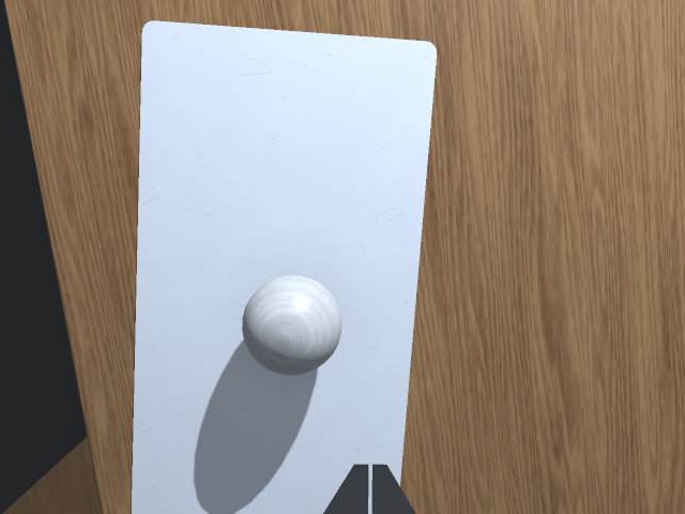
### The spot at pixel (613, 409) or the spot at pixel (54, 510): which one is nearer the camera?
The spot at pixel (613, 409)

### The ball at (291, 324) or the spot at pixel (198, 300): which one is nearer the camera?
The ball at (291, 324)

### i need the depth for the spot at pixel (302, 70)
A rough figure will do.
Around 40 cm

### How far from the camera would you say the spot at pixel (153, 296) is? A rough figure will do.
Around 43 cm

